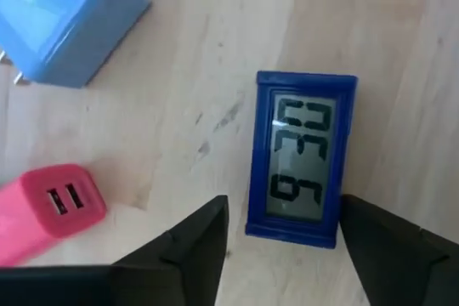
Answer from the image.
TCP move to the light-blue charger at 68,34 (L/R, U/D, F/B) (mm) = 85 left, 64 up and 21 forward
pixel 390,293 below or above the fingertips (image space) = below
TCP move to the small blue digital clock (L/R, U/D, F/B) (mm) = 6 right, 22 up and 6 back
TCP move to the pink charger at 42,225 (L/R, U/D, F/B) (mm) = 97 left, 8 down and 4 back
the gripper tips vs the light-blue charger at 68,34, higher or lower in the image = lower
